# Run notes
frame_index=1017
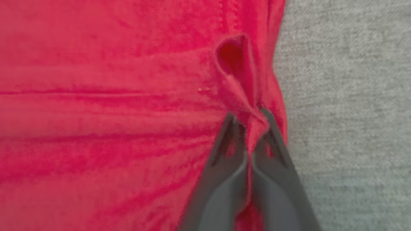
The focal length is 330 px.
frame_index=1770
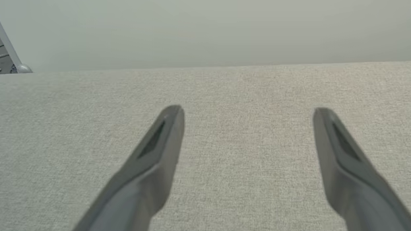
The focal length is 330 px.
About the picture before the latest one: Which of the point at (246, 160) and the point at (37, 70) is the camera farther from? the point at (37, 70)
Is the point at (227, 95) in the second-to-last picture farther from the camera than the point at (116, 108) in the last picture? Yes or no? no
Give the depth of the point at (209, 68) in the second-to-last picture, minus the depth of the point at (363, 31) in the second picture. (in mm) -505 millimetres
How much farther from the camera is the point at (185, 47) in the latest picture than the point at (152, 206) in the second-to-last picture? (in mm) 646 millimetres
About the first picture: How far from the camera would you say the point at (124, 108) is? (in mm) 108 millimetres
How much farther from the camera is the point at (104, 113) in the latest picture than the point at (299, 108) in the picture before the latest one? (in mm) 342 millimetres
